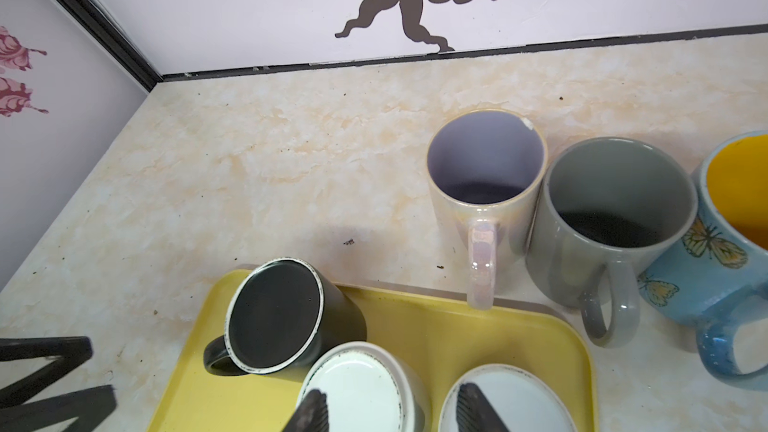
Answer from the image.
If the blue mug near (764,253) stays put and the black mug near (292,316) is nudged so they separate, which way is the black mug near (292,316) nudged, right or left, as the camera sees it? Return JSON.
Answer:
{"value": "left"}
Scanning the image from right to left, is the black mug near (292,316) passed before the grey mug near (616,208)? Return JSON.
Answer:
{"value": "no"}
